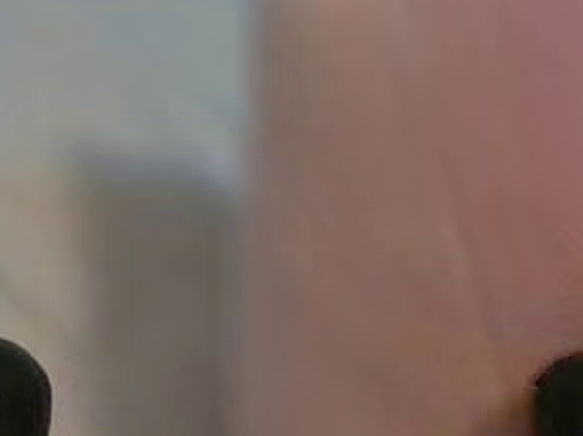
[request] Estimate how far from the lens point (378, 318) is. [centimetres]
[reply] 11.8
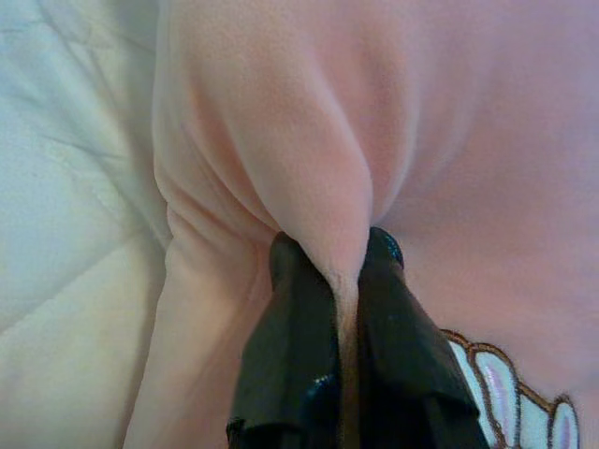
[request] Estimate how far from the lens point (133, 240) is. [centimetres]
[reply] 14.6
